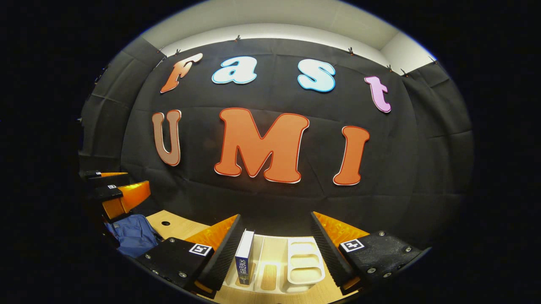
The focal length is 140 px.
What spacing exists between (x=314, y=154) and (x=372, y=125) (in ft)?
1.291

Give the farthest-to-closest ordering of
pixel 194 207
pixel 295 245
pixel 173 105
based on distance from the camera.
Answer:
pixel 194 207 → pixel 173 105 → pixel 295 245

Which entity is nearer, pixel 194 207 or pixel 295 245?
pixel 295 245

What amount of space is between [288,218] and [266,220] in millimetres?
106

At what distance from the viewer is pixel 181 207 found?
0.595 meters

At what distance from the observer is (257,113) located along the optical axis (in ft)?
1.743

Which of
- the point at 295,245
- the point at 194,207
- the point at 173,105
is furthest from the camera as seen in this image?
the point at 194,207

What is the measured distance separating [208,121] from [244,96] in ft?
0.664

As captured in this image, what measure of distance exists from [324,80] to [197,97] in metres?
0.637

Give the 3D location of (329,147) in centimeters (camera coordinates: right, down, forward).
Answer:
(25.1, -3.8, 54.2)

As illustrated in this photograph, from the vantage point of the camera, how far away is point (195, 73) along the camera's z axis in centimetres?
53.3

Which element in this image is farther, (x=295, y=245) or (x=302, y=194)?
(x=302, y=194)

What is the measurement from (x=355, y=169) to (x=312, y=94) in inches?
17.51

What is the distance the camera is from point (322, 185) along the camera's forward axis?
55.9 centimetres

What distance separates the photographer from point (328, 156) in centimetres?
54.6

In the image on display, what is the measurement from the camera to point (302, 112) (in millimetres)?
534

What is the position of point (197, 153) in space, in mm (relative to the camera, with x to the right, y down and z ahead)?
(-329, -12, 546)

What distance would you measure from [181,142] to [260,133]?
0.384m

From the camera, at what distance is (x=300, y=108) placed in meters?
0.535

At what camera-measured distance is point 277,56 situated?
0.551 meters

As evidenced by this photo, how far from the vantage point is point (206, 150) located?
1.788ft

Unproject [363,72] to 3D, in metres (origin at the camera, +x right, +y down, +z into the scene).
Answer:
(0.603, -0.614, 0.559)
